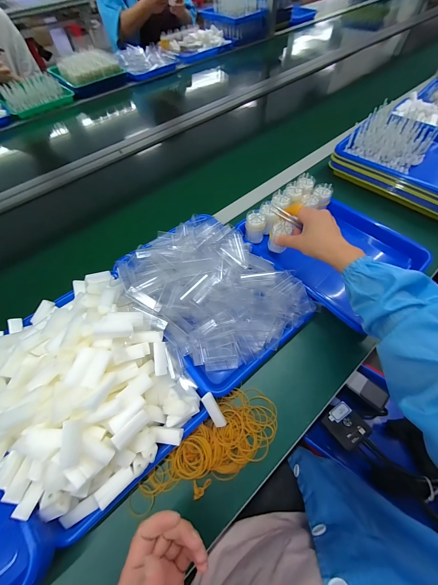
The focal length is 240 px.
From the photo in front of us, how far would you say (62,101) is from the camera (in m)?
0.97

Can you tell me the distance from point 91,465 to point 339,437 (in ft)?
1.62

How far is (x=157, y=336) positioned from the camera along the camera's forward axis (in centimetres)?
33.9

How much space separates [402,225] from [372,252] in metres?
0.18

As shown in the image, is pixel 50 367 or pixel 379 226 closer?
pixel 50 367

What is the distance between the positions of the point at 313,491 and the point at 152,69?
158.9 centimetres

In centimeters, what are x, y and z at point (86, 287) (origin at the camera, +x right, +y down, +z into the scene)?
(-23.2, -0.9, 41.8)

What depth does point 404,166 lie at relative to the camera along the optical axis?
58.1 centimetres

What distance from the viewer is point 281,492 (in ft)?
1.43

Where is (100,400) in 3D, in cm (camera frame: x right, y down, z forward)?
(-13.5, 12.4, 27.3)

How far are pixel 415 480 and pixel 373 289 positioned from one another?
42.9cm

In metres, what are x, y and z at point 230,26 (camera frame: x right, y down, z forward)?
(0.067, -1.505, 1.351)

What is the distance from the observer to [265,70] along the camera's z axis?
1.57m

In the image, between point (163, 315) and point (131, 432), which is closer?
point (131, 432)

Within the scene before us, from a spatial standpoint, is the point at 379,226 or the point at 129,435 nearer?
the point at 129,435

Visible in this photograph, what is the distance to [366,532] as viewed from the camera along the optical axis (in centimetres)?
28.8

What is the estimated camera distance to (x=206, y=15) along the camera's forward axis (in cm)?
140.3

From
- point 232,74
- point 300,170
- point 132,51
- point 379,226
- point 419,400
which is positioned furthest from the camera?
point 232,74

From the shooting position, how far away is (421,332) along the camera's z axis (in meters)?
0.27

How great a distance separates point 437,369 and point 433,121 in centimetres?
80.9

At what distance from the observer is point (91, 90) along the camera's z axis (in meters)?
1.05

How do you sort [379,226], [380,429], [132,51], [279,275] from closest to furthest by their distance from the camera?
[279,275] < [379,226] < [380,429] < [132,51]

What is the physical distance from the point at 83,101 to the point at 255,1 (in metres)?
1.17
